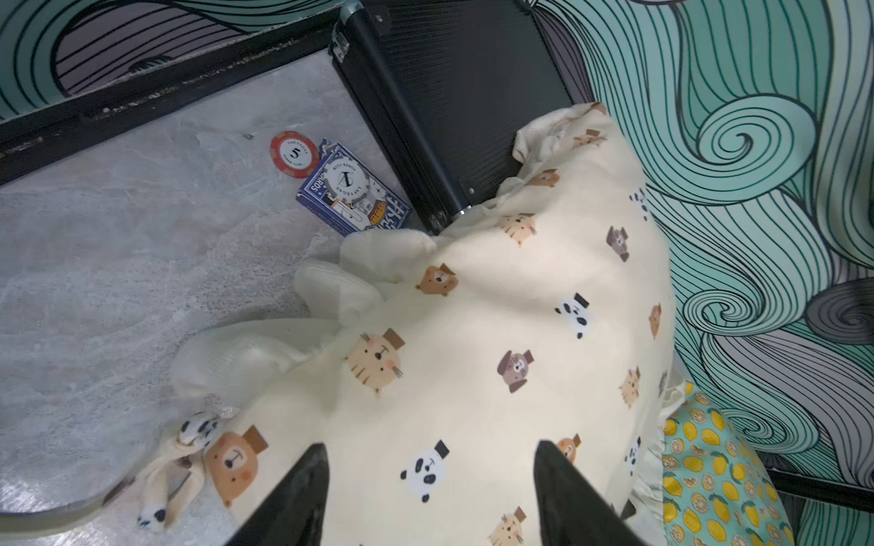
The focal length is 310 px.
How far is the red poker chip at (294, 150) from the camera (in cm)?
28.1
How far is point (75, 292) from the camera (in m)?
0.19
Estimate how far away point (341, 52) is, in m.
0.28
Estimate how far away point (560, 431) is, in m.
0.19
